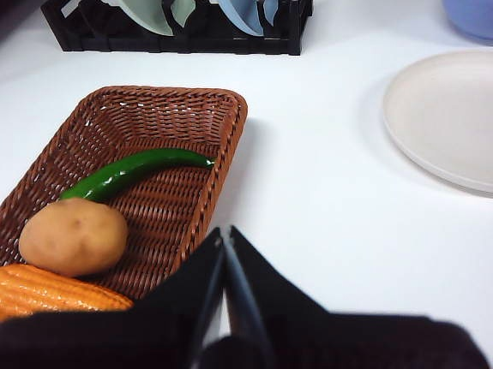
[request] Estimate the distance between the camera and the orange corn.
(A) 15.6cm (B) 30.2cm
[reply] (B)
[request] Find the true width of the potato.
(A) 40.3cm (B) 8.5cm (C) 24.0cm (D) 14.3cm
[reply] (B)
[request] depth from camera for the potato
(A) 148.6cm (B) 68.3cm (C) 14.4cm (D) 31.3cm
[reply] (D)
